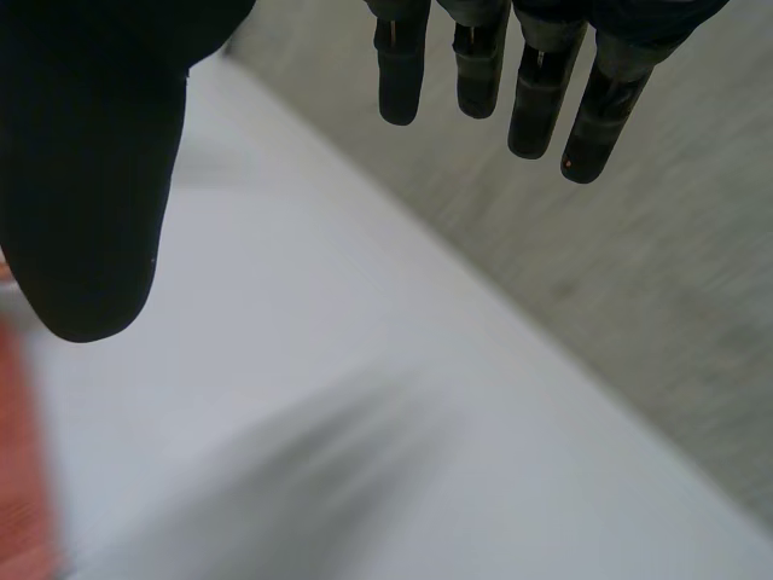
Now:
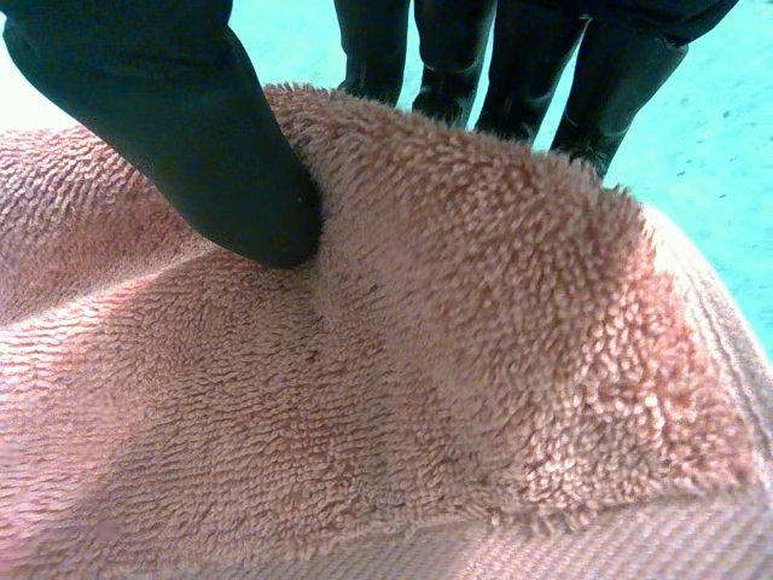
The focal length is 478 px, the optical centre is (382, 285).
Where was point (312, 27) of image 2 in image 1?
out of view
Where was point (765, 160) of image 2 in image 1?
out of view
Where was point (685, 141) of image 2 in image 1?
out of view
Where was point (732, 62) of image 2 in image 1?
out of view
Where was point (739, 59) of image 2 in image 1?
out of view
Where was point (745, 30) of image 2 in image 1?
out of view
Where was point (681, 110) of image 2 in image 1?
out of view
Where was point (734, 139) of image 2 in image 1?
out of view
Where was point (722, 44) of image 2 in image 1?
out of view
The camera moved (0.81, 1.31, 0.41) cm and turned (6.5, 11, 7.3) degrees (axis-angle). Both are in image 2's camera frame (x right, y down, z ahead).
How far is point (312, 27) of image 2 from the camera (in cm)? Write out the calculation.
Match in image 1: out of view, so can't triangulate
Depth by eye ≈ 71.4 cm
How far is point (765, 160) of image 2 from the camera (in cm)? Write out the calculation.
Match in image 1: out of view, so can't triangulate
Depth by eye ≈ 53.4 cm
